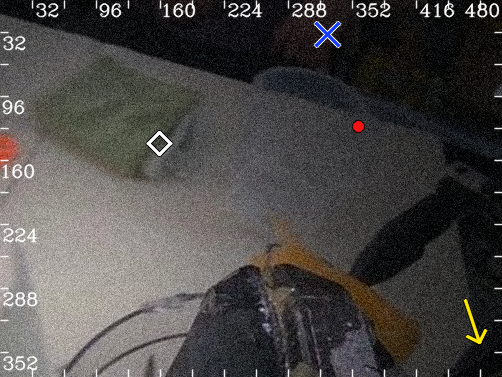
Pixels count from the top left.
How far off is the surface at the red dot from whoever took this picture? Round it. 21 in.
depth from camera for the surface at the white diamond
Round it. 23 in.
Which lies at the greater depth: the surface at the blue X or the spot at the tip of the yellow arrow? The surface at the blue X.
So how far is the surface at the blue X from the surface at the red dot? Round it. 22 in.
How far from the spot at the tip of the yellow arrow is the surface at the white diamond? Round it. 14 in.
